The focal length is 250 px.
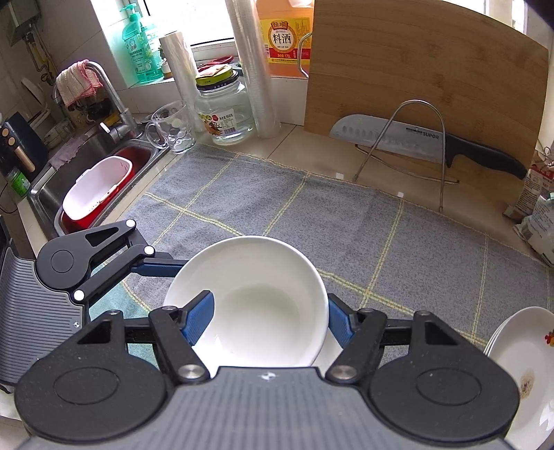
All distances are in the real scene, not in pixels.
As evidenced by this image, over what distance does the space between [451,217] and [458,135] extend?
119 mm

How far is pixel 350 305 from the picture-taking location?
0.884 ft

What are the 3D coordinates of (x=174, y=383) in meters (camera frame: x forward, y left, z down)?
(0.054, 0.023, 0.037)

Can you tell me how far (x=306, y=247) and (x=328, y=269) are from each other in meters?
0.041

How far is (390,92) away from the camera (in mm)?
276

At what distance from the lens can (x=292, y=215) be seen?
356 millimetres

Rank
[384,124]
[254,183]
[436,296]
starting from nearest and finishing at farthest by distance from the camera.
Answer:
1. [436,296]
2. [384,124]
3. [254,183]

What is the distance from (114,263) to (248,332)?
100mm

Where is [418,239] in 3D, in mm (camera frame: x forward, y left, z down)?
(297, -198, 3)

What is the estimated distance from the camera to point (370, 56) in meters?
0.263

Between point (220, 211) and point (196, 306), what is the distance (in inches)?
11.06

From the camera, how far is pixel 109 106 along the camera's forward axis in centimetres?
74.3

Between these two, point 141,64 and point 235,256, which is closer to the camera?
point 235,256

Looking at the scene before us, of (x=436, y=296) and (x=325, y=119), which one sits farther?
(x=325, y=119)

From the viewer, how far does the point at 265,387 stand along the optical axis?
5.2cm

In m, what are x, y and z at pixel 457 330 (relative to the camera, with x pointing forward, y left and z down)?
(0.221, -0.218, 0.107)

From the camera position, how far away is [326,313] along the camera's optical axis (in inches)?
4.78

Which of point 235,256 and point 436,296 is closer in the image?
point 235,256

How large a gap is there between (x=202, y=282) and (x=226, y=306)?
0.072ft

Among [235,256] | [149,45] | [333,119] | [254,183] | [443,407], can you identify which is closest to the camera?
[443,407]

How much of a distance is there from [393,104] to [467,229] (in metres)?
0.204

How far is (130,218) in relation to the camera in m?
0.409

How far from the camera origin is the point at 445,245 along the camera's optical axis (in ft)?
0.928
